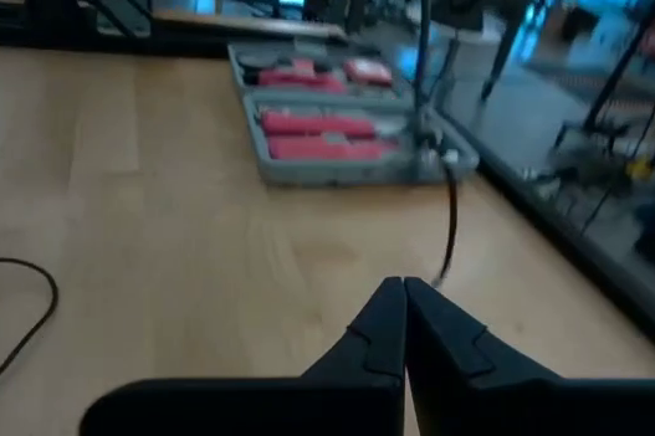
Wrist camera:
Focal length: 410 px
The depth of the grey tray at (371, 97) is 43.9cm.
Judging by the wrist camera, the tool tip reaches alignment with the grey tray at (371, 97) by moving up.
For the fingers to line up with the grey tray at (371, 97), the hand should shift 0.5cm left.
